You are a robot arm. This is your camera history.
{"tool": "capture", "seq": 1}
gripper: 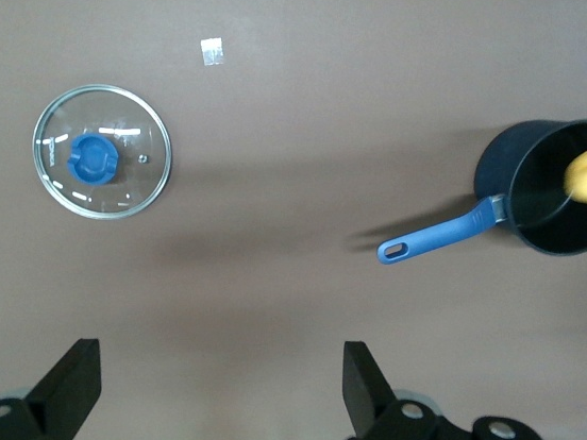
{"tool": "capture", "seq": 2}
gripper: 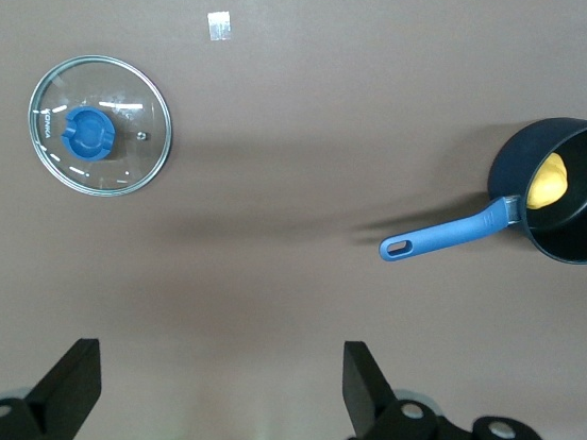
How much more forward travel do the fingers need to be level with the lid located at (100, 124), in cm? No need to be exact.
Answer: 30 centimeters.
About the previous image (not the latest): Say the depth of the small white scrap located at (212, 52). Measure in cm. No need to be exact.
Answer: 50 centimeters.
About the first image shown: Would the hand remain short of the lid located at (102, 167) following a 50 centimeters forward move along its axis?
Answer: Nope.
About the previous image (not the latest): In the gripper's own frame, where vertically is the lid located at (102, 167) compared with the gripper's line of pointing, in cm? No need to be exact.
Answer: 6 centimeters up.
